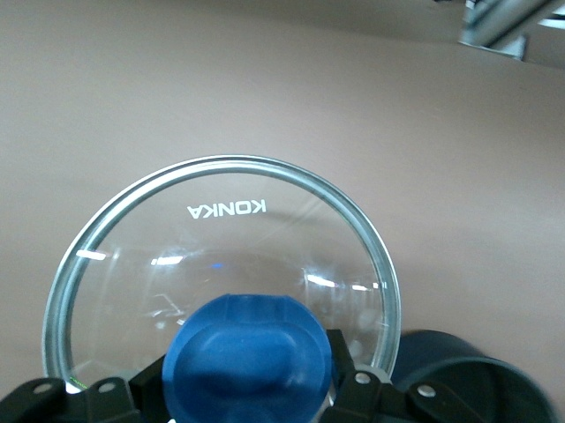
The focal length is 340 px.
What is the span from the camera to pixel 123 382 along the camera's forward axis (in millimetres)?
109

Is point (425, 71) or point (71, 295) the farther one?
point (425, 71)

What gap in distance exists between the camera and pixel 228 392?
0.11m

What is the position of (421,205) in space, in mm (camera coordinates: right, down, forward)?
(146, -10, 365)

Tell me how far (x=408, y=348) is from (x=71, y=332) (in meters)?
0.30

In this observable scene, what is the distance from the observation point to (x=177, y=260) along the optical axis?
0.933ft

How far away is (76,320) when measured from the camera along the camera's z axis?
11.49 inches

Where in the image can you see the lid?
(221, 256)

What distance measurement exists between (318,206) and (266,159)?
0.532 feet

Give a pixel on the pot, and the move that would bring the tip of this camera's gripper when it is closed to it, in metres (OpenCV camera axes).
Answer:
[468,374], offset (0.201, 0.104, 0.188)

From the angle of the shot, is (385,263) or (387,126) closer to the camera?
(385,263)

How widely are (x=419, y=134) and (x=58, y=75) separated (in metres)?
0.38

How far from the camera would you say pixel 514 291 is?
37.2 centimetres

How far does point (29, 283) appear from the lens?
346 mm

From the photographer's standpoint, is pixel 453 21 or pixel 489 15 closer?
pixel 489 15

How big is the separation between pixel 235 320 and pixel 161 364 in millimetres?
34

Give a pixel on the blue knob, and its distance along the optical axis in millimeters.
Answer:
[247,367], 114 millimeters

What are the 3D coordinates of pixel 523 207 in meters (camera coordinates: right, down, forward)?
(0.260, -0.009, 0.371)

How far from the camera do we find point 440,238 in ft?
1.20

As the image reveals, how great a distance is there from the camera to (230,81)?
35.3cm
